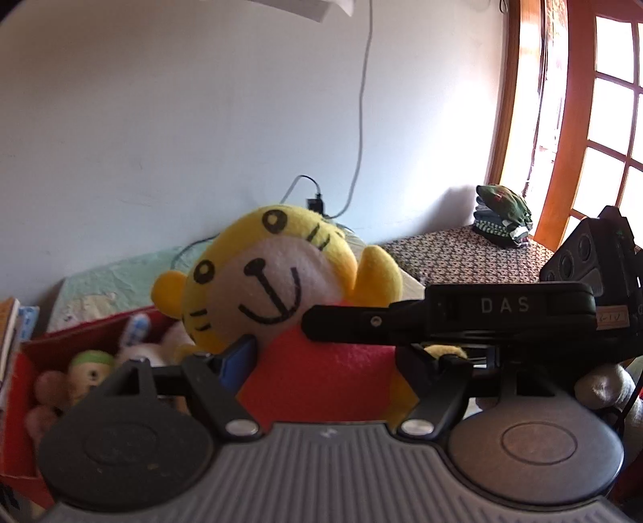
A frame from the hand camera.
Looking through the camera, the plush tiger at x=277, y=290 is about 14 cm away.
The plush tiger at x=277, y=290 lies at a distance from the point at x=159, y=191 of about 62 cm.
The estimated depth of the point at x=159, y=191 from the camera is 60 cm.
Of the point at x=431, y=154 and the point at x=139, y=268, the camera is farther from the point at x=431, y=154.
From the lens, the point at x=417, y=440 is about 6 cm away.
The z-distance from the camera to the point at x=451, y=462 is 5 cm.
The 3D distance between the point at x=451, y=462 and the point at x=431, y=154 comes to 111 cm.
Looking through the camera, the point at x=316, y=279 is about 14 cm away.
